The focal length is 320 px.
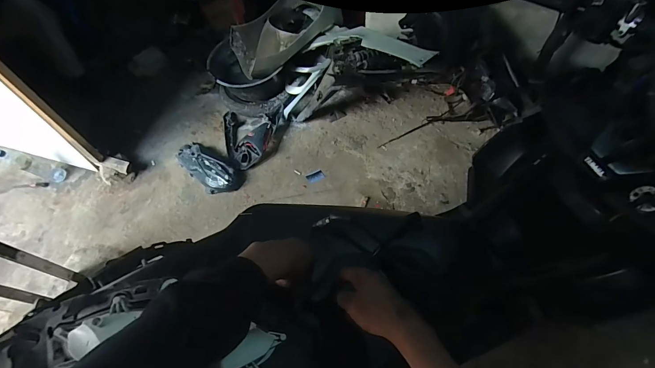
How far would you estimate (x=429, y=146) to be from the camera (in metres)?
1.654

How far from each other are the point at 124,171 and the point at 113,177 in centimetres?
6.4

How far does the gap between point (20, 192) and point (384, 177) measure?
1.927m

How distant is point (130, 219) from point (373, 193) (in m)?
1.199

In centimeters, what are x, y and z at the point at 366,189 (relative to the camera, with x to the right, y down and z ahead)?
(19.4, 2.7, 157.4)

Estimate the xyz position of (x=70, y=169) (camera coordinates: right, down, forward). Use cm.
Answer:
(-140.7, -7.9, 176.7)

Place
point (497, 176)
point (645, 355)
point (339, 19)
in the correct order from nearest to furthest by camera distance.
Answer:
point (497, 176), point (645, 355), point (339, 19)

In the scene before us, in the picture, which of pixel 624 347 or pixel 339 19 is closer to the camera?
pixel 624 347

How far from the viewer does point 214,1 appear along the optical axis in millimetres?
1975

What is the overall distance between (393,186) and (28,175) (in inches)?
74.67

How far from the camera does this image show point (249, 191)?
1600 millimetres

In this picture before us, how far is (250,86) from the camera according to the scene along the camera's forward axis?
5.619 feet

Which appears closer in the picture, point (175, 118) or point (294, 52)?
point (294, 52)

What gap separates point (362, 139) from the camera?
5.613 ft

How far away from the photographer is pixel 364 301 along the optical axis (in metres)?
0.386

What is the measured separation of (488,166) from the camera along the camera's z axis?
0.944 meters

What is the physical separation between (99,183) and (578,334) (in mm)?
2219

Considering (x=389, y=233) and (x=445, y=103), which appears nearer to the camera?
(x=389, y=233)

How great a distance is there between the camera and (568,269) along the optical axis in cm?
81.1

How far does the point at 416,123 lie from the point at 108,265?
152.9 cm

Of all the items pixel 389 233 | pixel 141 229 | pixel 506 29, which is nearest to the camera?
pixel 389 233

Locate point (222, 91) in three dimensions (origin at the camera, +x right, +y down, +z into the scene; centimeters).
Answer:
(-60.7, -54.0, 187.3)

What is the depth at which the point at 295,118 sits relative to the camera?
1767mm
